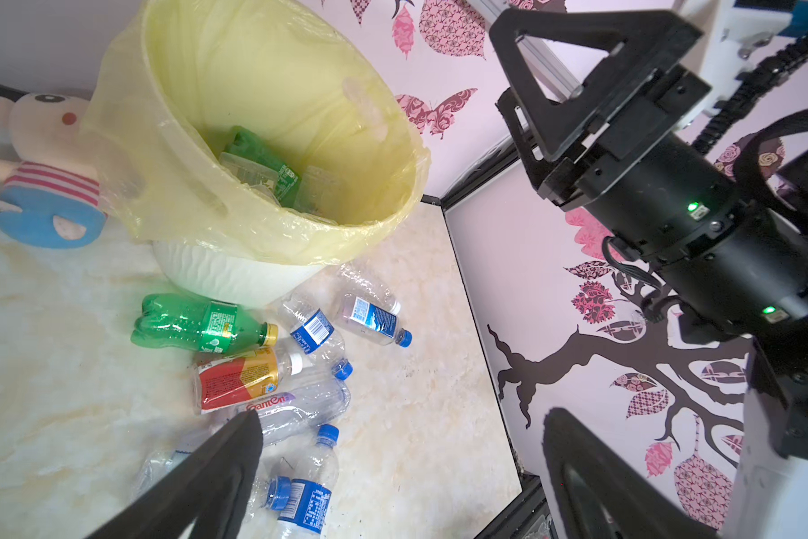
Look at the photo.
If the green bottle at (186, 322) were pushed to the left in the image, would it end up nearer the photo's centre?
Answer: no
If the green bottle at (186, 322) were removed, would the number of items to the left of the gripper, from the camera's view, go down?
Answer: yes
